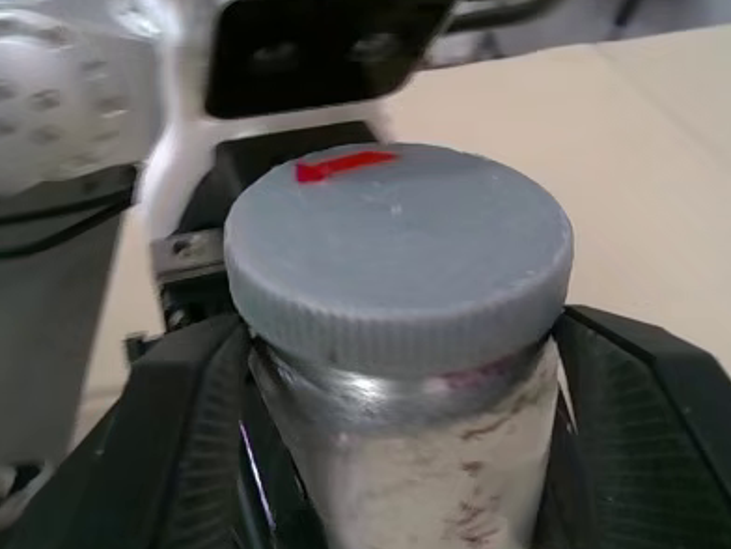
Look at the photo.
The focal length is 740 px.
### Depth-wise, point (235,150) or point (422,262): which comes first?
point (422,262)

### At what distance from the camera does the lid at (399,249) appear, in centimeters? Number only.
9.2

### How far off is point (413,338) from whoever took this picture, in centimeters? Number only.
8.2

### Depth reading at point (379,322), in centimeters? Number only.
8.1

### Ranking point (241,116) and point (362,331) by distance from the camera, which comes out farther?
point (241,116)

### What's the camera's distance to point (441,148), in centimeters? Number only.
12.0

